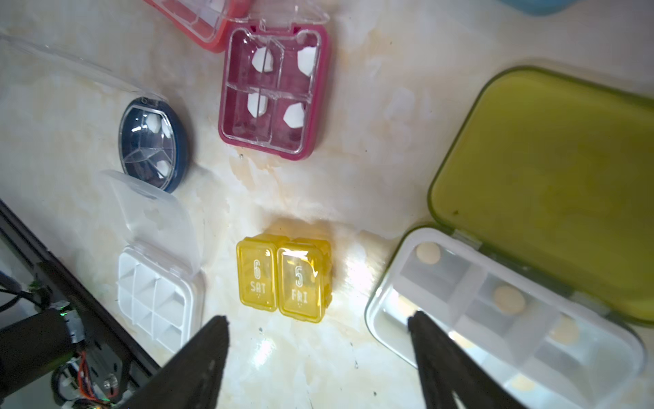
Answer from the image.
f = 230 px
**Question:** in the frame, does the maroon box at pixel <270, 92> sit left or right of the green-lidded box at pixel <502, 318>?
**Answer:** Left

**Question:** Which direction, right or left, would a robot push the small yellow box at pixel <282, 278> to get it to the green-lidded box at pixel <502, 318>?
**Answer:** Right

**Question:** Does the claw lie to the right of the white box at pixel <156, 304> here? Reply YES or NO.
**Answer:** YES

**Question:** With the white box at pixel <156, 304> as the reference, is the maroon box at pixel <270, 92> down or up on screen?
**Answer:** Up

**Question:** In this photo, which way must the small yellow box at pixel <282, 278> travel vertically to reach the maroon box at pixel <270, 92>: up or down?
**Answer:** Up

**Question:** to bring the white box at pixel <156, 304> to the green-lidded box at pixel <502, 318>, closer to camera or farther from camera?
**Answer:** Closer

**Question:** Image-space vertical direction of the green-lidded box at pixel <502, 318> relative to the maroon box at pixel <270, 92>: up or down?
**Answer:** Down

